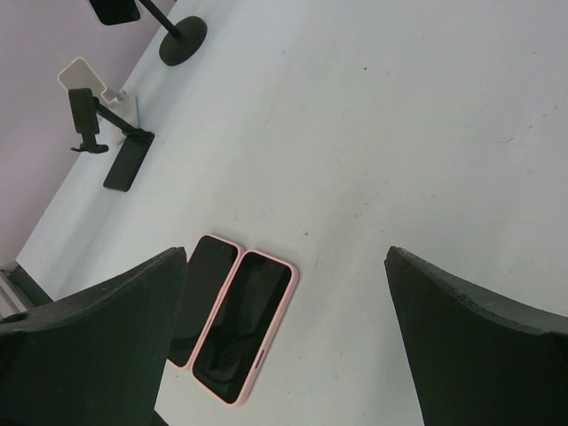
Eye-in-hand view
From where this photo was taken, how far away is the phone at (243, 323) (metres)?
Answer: 0.366 m
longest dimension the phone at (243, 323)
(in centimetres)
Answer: 15.1 cm
